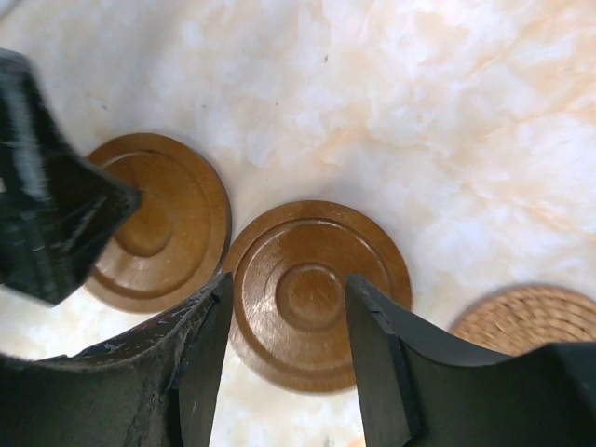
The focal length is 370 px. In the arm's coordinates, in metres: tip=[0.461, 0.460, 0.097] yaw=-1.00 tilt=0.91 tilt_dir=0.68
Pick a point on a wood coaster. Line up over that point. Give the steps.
Wood coaster: pixel (292, 258)
Where the gripper would land: (304, 265)
Error right in the image: about -0.007 m
Error up in the image: about 0.003 m
Image right, in the arm's axes = (cos(yaw), sin(yaw)) = (cos(-1.00), sin(-1.00)) = (0.540, -0.841)
Image up, in the arm's axes = (-sin(yaw), cos(yaw)) = (0.841, 0.540)
Move = error right * image right + error up * image up = -0.007 * (0.540, -0.841) + 0.003 * (0.841, 0.540) = (-0.001, 0.008) m
New position = tip + move = (0.461, 0.460) + (-0.001, 0.008) = (0.460, 0.468) m
Distance to move = sqrt((-0.001)^2 + 0.008^2) = 0.008 m
Lined up to begin with (within 0.02 m)? 0.008 < 0.02, so yes
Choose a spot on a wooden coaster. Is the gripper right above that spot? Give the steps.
Wooden coaster: pixel (522, 318)
Where the gripper would land: (304, 265)
Error right in the image: about 0.118 m
Error up in the image: about -0.027 m
Image right, in the arm's axes = (cos(yaw), sin(yaw)) = (cos(-1.00), sin(-1.00)) = (0.540, -0.841)
Image up, in the arm's axes = (-sin(yaw), cos(yaw)) = (0.841, 0.540)
Move = error right * image right + error up * image up = 0.118 * (0.540, -0.841) + (-0.027) * (0.841, 0.540) = (0.041, -0.114) m
New position = tip + move = (0.461, 0.460) + (0.041, -0.114) = (0.502, 0.346) m
Distance to move = sqrt(0.041^2 + (-0.114)^2) = 0.121 m
Lined up (within 0.02 m)? 0.121 >= 0.02, so no
